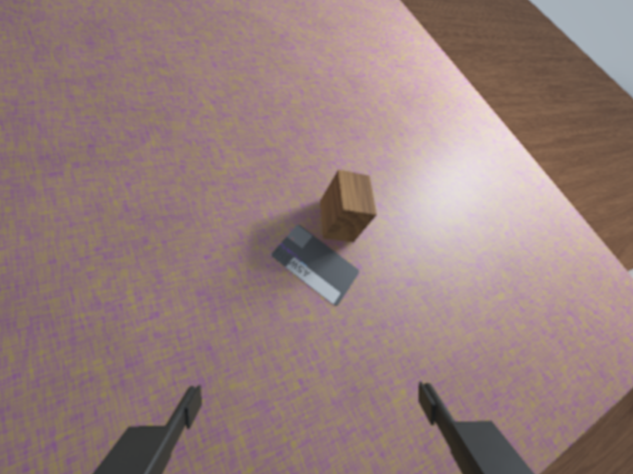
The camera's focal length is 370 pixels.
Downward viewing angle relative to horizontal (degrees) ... 52°
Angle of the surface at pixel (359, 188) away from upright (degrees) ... 90°
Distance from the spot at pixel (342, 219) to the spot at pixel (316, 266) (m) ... 0.056 m
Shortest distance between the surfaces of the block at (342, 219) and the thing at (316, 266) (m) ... 0.005 m
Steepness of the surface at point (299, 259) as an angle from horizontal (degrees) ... 0°
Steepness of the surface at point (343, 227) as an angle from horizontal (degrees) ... 90°
